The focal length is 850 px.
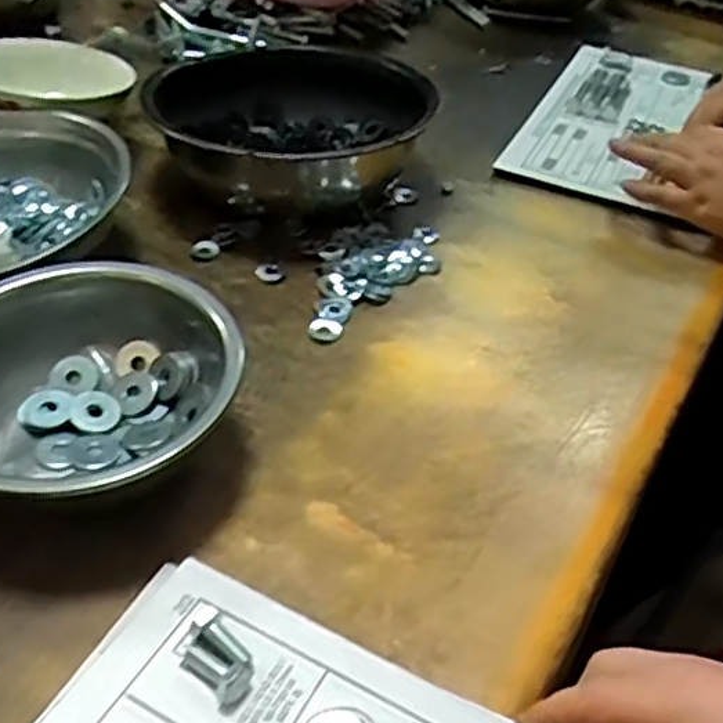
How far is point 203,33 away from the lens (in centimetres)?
98.7

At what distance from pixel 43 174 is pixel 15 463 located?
30.1 centimetres

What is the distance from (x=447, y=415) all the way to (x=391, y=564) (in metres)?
0.127

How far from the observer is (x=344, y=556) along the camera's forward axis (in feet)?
1.483

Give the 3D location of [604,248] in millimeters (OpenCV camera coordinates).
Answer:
(198, -92, 698)

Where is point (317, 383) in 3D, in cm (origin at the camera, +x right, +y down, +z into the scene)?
(-2.9, 1.5, 55.7)

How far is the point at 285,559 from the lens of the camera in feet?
1.469

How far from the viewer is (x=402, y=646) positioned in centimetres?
40.9

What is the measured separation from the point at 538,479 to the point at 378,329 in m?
0.168

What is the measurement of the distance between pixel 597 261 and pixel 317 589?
383 millimetres

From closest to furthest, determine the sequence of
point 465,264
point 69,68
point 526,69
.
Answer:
point 465,264 → point 69,68 → point 526,69

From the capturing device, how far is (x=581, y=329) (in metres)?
0.623

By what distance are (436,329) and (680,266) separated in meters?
0.237

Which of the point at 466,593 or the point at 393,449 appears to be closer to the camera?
the point at 466,593

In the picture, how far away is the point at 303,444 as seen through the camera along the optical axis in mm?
517

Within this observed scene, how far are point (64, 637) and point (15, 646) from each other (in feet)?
0.072

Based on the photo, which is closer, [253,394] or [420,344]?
[253,394]

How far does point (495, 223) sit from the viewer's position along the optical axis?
2.391 ft

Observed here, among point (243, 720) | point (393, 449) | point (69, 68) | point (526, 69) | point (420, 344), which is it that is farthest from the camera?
point (526, 69)

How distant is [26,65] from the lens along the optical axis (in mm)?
745

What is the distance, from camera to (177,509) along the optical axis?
468mm

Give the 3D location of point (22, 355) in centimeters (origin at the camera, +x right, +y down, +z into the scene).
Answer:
(-21.2, -0.3, 53.1)
